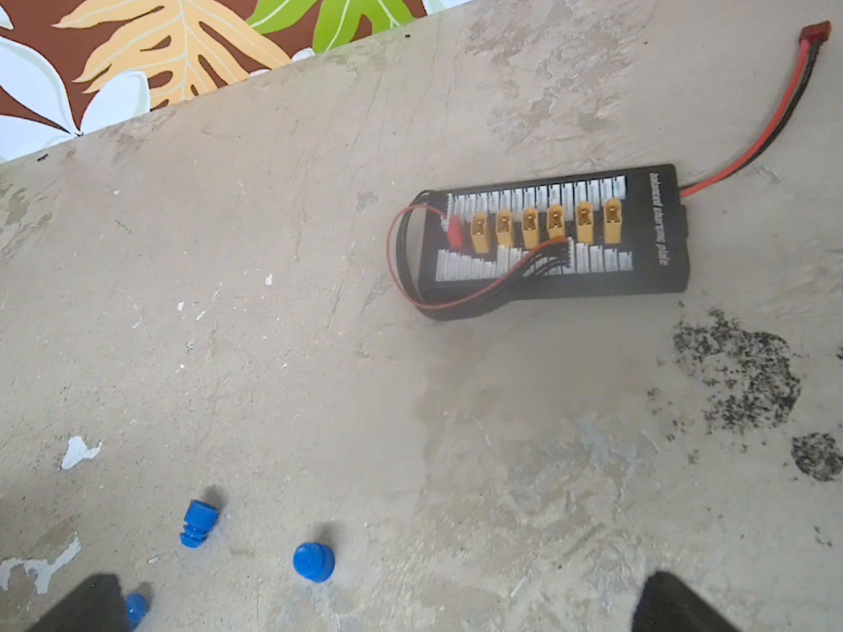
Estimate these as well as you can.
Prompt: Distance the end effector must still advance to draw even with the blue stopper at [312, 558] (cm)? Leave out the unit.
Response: 12

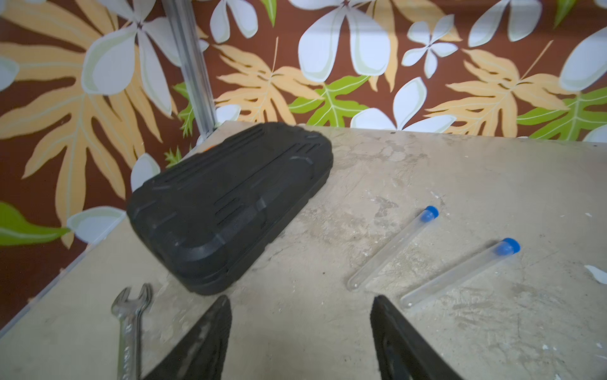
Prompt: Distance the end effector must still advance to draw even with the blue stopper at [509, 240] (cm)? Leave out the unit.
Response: 12

